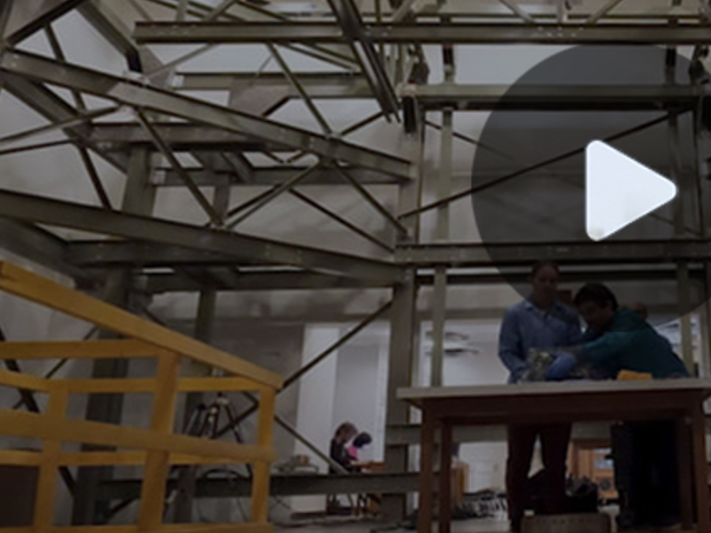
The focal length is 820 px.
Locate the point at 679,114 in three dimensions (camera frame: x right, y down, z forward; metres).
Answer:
(4.19, -1.96, 9.96)

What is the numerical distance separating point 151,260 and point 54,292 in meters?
6.40

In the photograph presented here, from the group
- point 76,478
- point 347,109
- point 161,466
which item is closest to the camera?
point 161,466

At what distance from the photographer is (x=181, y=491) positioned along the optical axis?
10674 millimetres

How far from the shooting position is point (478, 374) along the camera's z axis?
54.1ft

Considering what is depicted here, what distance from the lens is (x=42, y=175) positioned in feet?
38.7

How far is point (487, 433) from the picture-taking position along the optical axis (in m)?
8.55

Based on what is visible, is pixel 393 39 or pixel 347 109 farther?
pixel 347 109

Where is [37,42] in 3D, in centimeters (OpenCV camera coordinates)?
(-375, -292, 1195)

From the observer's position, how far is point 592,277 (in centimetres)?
1017

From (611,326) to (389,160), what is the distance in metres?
5.53

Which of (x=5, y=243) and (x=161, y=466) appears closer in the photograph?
(x=161, y=466)

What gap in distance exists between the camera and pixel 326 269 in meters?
10.2

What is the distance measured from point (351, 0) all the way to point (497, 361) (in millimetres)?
9623

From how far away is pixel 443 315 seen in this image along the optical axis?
1013cm

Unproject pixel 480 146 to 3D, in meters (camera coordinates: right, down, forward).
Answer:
(1.73, -1.63, 11.15)

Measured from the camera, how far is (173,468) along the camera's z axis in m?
11.1

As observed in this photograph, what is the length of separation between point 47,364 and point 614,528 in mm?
8364

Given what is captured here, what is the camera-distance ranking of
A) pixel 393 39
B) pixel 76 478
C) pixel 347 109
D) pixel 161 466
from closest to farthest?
pixel 161 466, pixel 393 39, pixel 76 478, pixel 347 109

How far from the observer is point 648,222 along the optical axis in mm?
10170

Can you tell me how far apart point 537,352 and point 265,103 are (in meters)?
6.07

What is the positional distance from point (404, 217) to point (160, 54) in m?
4.76

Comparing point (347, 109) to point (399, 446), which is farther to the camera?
point (347, 109)
